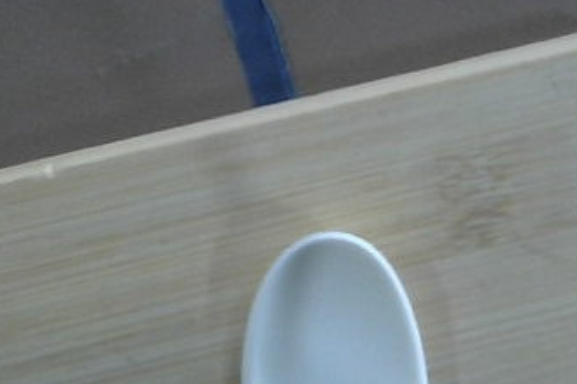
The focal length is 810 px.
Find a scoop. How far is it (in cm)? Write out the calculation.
Location: (333, 350)
Endpoints: (241, 375), (425, 375)
Apparent size = 425 - 241 = 184 px
Physical size ~ 3.4 cm
Depth = focal length * physical size / apparent size = 810 * 3.4 / 184 = 15.0 cm
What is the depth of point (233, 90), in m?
0.166
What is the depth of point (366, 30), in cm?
16.7
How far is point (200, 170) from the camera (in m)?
0.153
